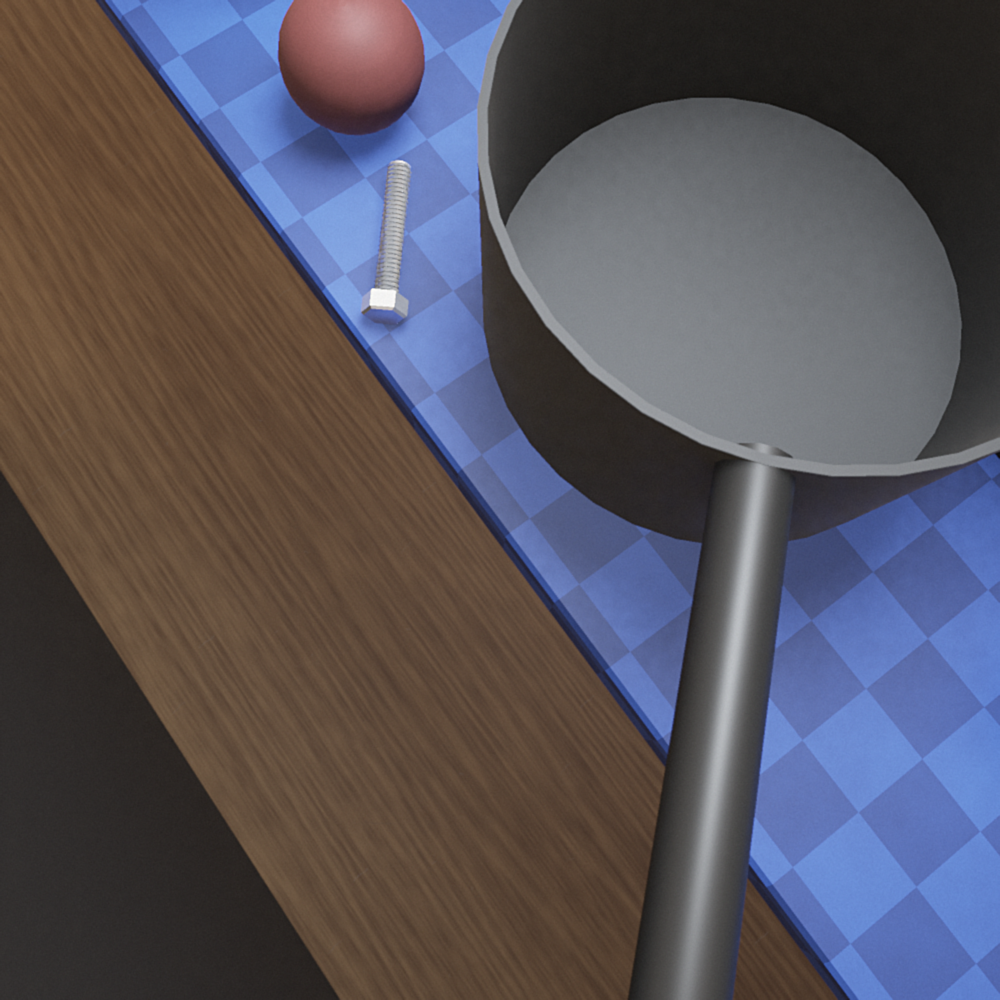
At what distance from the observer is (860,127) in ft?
1.271

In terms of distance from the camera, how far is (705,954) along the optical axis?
198 mm

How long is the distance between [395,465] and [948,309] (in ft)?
2.709

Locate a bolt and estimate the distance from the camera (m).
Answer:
[390, 250], 0.369 m

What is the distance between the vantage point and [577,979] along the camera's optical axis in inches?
40.14

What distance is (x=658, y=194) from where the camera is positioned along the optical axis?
0.387 meters

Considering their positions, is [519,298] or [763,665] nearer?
[763,665]

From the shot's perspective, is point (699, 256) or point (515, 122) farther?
point (699, 256)

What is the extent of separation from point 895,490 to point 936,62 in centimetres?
17.4

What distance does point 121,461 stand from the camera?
3.731 feet

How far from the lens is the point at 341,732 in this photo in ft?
3.517

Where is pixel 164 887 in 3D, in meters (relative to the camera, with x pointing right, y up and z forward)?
(-0.275, -0.317, 0.778)

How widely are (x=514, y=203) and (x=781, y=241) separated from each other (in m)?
0.109

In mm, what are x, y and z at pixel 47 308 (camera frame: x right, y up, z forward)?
(-562, 238, 1179)

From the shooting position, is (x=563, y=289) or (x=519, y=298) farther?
(x=563, y=289)

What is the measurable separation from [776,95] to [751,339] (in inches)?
4.21

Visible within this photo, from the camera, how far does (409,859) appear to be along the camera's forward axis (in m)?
1.043

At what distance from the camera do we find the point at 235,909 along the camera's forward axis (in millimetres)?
895
